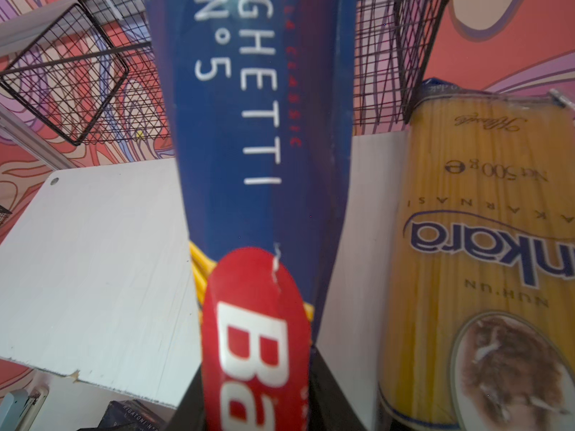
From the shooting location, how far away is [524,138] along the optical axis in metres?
0.154

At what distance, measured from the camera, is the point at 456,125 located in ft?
0.546

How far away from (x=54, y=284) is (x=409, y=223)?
0.293 m

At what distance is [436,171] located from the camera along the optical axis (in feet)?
0.503

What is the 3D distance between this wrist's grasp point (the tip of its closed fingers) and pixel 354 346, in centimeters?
6.8

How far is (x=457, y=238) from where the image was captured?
13.0 centimetres

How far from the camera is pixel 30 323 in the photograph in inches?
7.19

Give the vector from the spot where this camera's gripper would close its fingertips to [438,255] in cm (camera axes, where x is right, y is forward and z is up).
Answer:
(8.6, 3.5, 3.2)

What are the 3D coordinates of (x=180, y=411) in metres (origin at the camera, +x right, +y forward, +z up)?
(-0.028, 0.059, -0.047)

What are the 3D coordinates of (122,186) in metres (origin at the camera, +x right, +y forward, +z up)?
(-0.183, 0.247, 0.030)

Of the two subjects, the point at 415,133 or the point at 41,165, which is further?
the point at 41,165

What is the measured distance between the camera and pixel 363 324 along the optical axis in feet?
0.470

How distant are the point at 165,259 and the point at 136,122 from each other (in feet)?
1.397

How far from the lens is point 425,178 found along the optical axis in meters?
0.153

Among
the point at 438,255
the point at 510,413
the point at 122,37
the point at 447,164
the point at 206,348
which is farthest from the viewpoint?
the point at 122,37

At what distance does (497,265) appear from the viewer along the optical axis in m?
0.121

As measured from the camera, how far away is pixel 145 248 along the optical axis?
19.9 cm

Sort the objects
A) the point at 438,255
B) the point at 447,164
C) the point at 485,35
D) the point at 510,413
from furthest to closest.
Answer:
the point at 485,35 > the point at 447,164 > the point at 438,255 > the point at 510,413

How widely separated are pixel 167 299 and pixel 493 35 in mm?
436

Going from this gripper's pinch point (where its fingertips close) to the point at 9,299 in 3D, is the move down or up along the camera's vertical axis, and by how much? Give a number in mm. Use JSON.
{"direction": "down", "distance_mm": 25}

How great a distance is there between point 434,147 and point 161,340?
0.705 feet

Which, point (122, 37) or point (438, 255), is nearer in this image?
point (438, 255)

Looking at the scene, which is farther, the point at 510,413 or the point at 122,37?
the point at 122,37

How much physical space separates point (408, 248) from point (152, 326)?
173 millimetres

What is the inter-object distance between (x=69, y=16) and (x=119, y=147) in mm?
323

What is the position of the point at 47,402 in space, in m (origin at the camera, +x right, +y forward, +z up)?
(-0.540, 0.481, -0.396)

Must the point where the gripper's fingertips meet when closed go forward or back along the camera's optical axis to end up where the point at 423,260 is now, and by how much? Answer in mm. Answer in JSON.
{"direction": "forward", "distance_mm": 36}
